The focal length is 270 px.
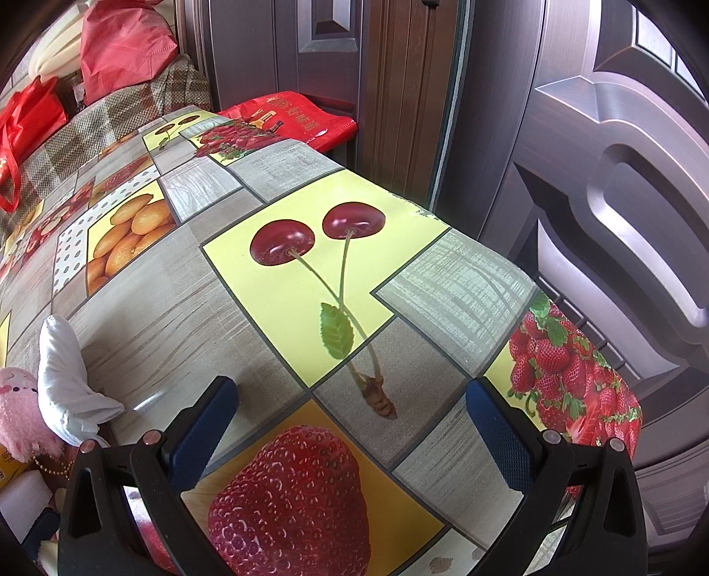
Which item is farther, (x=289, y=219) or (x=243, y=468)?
(x=289, y=219)

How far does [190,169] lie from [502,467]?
0.32 metres

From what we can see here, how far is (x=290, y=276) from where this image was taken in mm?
142

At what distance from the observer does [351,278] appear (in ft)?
0.46

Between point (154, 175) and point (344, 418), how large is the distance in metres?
0.31

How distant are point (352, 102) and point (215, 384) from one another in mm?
566

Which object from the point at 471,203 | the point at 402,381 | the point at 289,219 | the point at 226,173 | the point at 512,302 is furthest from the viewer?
the point at 471,203

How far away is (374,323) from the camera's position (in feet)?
0.41

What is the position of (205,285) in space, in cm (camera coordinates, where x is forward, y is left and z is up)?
(14.1, 8.3, 0.8)

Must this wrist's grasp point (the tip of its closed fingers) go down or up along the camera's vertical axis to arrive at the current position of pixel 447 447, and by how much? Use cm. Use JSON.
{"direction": "down", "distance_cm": 2.4}

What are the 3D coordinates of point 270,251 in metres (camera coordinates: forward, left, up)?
(0.154, 0.048, 0.029)

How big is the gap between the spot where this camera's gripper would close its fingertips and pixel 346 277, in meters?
0.05

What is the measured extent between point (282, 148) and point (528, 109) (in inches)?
12.17

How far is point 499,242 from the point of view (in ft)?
1.33

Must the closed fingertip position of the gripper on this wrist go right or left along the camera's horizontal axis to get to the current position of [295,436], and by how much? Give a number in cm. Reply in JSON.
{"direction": "left", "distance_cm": 2.3}

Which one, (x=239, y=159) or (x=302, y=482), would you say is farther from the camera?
(x=239, y=159)

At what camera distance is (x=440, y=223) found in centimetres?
16.2

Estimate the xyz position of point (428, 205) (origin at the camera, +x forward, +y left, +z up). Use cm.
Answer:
(32.7, -9.9, 12.1)

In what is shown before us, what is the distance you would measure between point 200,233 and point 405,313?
14.5cm

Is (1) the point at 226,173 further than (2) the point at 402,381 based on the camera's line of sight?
Yes

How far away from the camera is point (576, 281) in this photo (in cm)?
31.4

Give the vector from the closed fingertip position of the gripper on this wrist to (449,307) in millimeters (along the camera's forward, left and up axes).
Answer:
(1, -47, 33)

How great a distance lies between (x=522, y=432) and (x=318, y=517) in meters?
0.07

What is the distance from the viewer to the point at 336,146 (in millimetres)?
498

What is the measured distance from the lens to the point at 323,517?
7.2 centimetres

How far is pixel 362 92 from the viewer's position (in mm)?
415

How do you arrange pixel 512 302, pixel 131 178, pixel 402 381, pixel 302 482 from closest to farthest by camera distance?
pixel 302 482 → pixel 402 381 → pixel 512 302 → pixel 131 178
